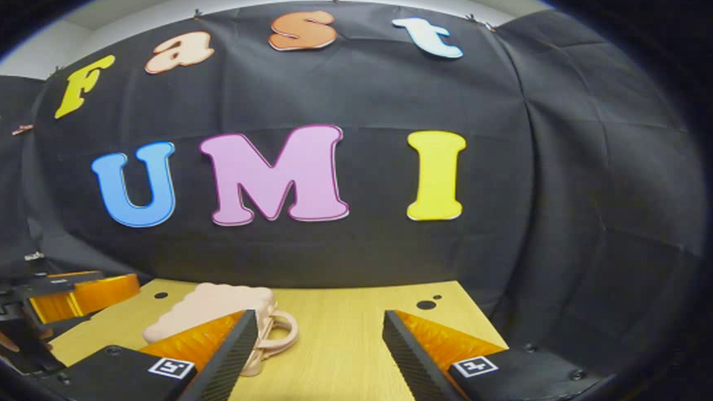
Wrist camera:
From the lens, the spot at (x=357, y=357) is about 47 centimetres away.
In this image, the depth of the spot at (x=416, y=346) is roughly 10 centimetres.
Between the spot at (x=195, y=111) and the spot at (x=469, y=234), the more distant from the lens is the spot at (x=469, y=234).
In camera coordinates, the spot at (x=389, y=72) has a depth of 62 centimetres.
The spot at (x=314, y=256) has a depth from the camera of 70 centimetres.
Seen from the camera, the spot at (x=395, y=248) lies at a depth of 72 centimetres.
